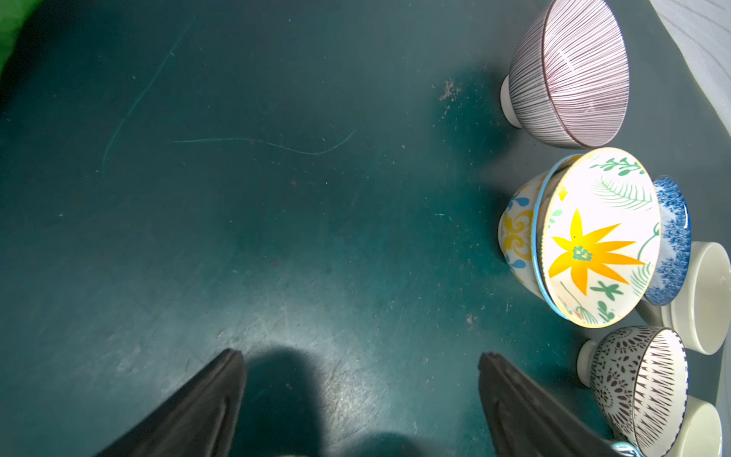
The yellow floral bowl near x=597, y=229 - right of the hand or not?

yes

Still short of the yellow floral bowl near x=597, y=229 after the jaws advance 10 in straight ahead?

no

